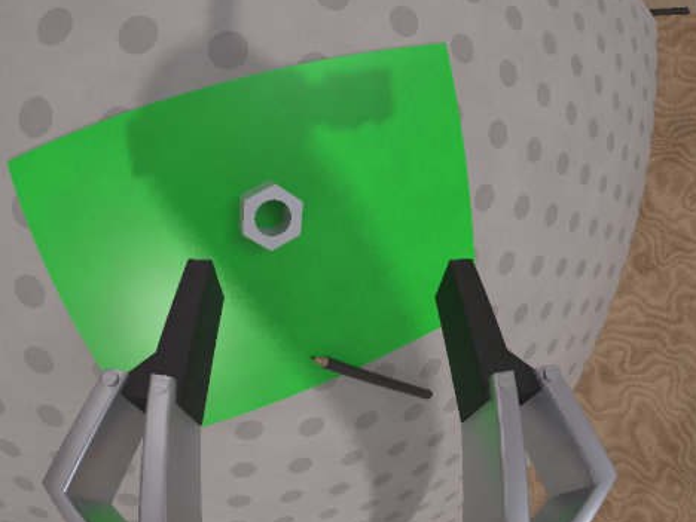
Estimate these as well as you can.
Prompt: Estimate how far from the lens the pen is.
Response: ~10.2 inches

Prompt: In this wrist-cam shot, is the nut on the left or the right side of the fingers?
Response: Left

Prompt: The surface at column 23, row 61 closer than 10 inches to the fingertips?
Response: Yes

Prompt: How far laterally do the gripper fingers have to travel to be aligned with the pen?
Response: Right: 1.4 inches

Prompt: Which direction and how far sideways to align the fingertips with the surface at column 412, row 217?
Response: Right: 2.4 inches

